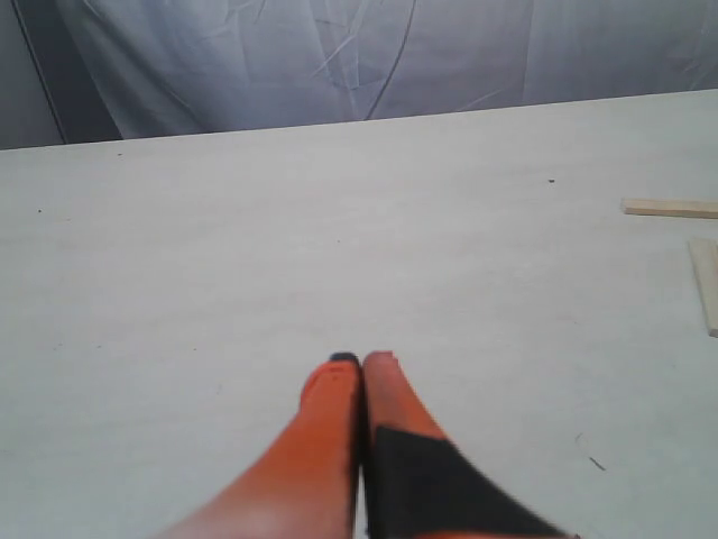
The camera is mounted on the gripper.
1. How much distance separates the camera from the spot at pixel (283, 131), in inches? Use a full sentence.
Relative to the camera, the spot at pixel (283, 131) sits at a depth of 25.6 in.
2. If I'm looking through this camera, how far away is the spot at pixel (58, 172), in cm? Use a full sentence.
In camera coordinates, the spot at pixel (58, 172) has a depth of 57.6 cm.
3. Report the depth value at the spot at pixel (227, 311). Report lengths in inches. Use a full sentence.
Measured from the camera, the spot at pixel (227, 311) is 15.5 in away.
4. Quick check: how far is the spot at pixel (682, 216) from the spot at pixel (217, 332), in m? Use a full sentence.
The spot at pixel (682, 216) and the spot at pixel (217, 332) are 0.401 m apart.
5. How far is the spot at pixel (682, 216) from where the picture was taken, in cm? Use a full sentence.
The spot at pixel (682, 216) lies at roughly 48.3 cm from the camera.
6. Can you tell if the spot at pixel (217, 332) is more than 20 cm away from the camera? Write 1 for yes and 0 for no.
1
